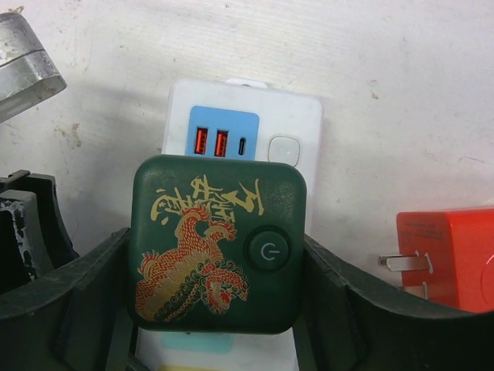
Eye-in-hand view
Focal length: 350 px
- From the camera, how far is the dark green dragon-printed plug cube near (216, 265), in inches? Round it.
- It's 4 inches away.
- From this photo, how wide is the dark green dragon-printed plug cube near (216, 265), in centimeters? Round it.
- I'd say 5 centimeters.
